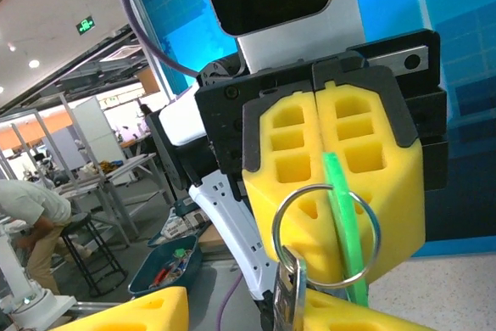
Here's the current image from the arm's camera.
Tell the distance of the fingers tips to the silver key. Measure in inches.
~0.8 inches
